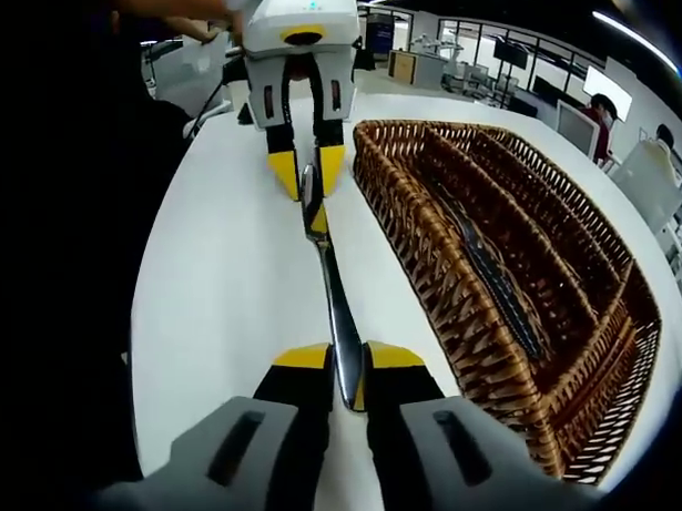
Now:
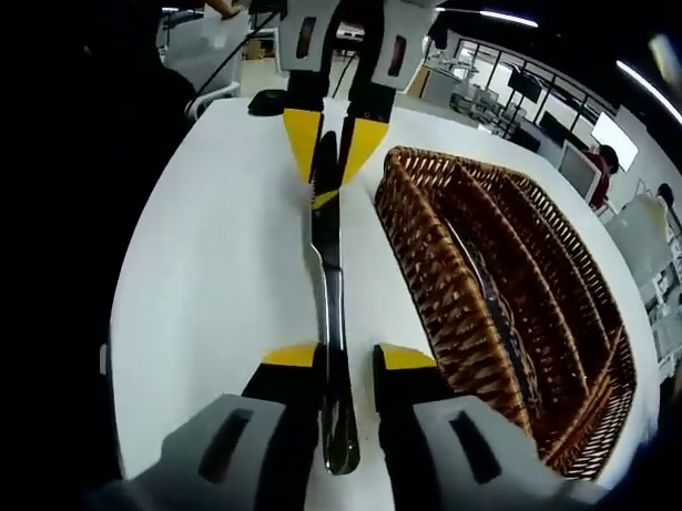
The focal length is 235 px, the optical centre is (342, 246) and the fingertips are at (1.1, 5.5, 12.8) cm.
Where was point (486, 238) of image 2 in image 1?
[462, 186]
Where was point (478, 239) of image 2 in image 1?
[455, 189]
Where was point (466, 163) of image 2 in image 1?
[435, 125]
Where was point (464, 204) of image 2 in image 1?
[439, 161]
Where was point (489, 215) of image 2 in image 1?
[464, 167]
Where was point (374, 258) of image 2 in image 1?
[360, 229]
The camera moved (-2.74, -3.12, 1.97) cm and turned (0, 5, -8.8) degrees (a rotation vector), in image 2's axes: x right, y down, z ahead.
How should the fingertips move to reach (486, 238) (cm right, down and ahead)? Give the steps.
In image 1: (462, 186)
Lens distortion: too large to triangulate
Depth by eye ≈ 18.3 cm
Right of the camera ≈ 12.9 cm
Down from the camera ≈ -0.6 cm
Offset = (right, down, depth) − fingertips = (12.9, -0.6, 18.3) − (1.1, 5.5, 12.8) = (11.8, -6.1, 5.5) cm
Between the fingers? no
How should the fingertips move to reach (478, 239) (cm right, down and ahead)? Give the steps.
In image 1: (455, 189)
Lens distortion: too large to triangulate
Depth by eye ≈ 19.0 cm
Right of the camera ≈ 12.5 cm
Down from the camera ≈ -0.6 cm
Offset = (right, down, depth) − fingertips = (12.5, -0.6, 19.0) − (1.1, 5.5, 12.8) = (11.4, -6.1, 6.2) cm
Between the fingers? no
